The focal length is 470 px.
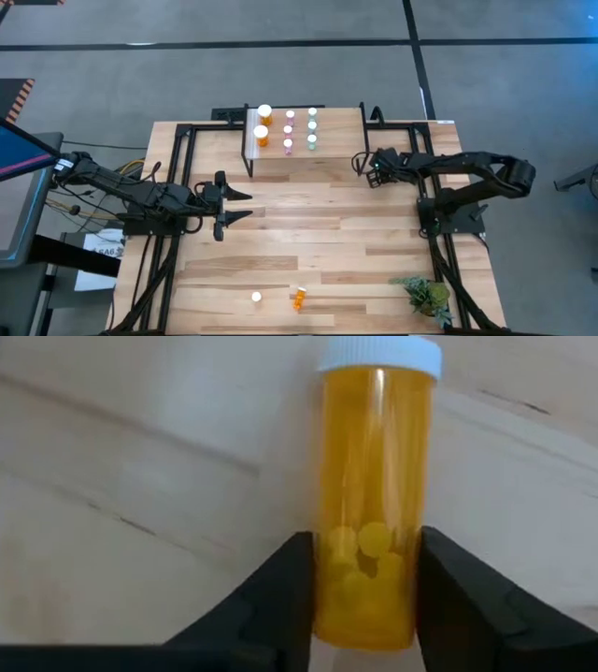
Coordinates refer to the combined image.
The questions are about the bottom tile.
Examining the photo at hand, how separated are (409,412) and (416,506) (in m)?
0.019

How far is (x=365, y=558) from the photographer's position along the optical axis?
9.4cm

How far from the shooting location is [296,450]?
0.368ft

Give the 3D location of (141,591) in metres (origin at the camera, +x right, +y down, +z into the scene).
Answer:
(-0.036, 0.020, 0.108)

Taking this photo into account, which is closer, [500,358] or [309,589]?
[309,589]

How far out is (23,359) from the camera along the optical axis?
0.103m

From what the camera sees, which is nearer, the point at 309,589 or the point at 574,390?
the point at 309,589

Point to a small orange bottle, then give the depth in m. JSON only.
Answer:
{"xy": [378, 498], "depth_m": 0.094}

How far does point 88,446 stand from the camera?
0.106 metres

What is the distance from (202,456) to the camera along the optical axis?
10.9 cm

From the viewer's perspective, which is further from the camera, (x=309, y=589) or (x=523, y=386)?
(x=523, y=386)

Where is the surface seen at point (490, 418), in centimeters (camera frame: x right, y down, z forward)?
(5.0, -2.2, 11.9)

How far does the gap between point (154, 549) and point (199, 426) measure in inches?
1.18

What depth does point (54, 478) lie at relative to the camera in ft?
0.345

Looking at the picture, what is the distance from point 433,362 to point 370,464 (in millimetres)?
25

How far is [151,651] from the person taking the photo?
3.6 centimetres

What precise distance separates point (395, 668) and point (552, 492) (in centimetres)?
6.1

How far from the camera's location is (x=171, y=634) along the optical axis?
11.0cm
